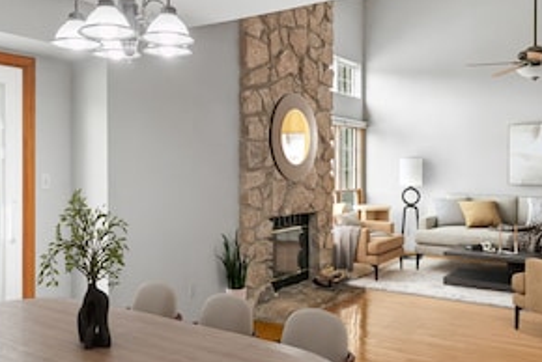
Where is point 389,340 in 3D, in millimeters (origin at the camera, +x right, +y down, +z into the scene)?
(933, 1261, 4363)

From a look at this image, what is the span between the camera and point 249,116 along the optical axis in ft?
16.7

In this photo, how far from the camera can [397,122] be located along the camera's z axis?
8840mm

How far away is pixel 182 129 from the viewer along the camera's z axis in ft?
14.3

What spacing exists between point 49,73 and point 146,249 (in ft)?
4.78

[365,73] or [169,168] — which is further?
[365,73]

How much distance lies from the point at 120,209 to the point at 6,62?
4.12 ft

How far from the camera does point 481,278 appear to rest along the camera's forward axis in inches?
247

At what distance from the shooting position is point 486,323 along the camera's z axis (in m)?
4.83

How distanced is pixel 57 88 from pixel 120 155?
687 millimetres

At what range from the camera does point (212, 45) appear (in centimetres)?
467

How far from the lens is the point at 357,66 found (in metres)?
8.96

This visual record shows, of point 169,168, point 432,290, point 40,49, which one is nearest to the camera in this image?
point 40,49

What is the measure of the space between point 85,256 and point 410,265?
6.08 metres

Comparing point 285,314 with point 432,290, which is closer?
point 285,314

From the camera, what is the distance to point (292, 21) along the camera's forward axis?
227 inches

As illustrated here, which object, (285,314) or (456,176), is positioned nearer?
(285,314)

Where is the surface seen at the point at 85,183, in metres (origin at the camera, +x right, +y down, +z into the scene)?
(-1.36, 0.02, 3.90)

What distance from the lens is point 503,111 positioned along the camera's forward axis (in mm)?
7971

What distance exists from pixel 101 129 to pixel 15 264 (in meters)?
1.09

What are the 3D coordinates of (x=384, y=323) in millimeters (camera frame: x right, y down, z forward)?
(983, 1248, 4822)

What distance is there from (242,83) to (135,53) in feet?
9.41

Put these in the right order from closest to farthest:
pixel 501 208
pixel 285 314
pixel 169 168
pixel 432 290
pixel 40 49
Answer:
pixel 40 49
pixel 169 168
pixel 285 314
pixel 432 290
pixel 501 208
